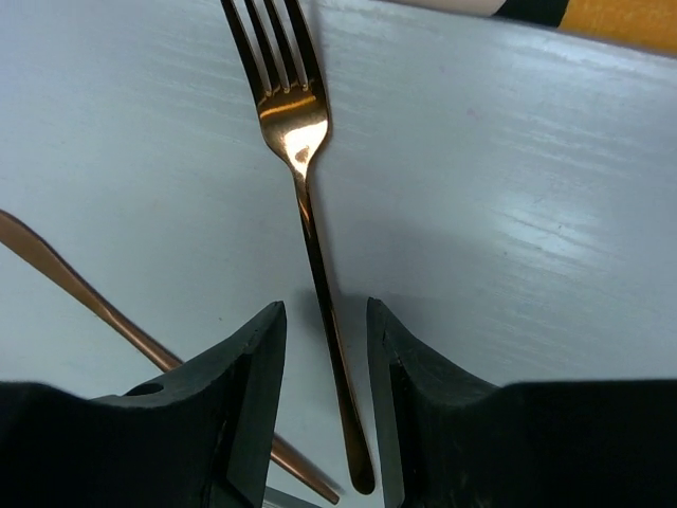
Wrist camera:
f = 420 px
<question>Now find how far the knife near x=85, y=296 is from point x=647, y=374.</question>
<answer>22.2 centimetres</answer>
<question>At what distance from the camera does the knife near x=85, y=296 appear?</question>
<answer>18.2 centimetres</answer>
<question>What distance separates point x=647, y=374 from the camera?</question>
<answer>14.0 centimetres</answer>
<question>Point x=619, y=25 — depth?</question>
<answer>10.4 centimetres</answer>
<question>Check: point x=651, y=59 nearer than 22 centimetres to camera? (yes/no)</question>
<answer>yes</answer>
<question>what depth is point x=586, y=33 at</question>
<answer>10.6 centimetres</answer>
